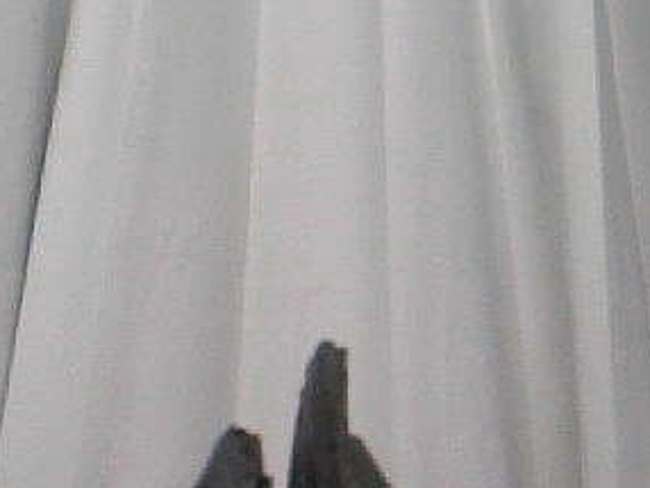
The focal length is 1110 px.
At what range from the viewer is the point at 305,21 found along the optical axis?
36.11 inches

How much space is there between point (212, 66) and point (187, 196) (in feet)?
0.375

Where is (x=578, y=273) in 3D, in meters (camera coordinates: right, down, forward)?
(0.188, 0.022, 0.831)

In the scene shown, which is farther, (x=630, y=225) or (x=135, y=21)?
(x=135, y=21)

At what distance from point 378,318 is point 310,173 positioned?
0.131 metres

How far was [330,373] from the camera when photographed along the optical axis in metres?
0.133

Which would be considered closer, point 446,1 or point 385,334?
point 385,334

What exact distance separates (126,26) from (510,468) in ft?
1.524

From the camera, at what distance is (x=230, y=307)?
0.874 metres

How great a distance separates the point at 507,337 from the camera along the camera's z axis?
0.855 metres

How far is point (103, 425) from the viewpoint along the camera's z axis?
2.727 feet

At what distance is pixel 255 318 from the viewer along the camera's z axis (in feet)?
2.853

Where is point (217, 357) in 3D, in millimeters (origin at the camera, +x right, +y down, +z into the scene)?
(-84, 88, 860)

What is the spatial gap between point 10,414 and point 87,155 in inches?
8.21

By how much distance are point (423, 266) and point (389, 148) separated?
0.100m

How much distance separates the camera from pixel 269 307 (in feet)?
2.857

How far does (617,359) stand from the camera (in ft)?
2.657

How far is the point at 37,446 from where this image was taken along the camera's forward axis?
0.829 m

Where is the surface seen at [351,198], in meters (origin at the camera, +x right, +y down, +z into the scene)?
(0.021, -0.036, 0.881)

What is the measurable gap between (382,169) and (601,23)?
0.200 metres
